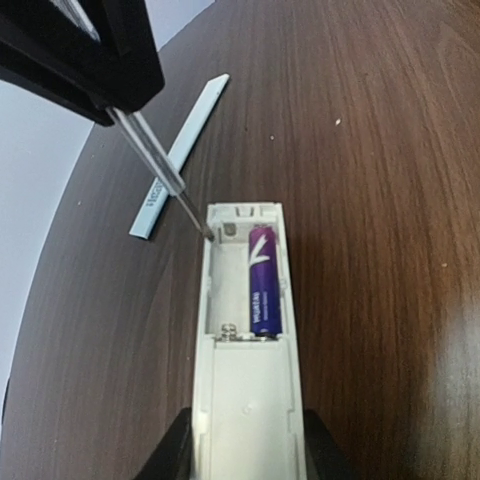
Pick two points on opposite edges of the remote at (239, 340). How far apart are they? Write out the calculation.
True span ≈ 2.9 cm
Opposite edges: (196, 340), (296, 340)
Apparent span = 296 - 196 = 100 px
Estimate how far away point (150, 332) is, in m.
0.186
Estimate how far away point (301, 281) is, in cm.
12.9
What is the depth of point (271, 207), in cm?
13.0
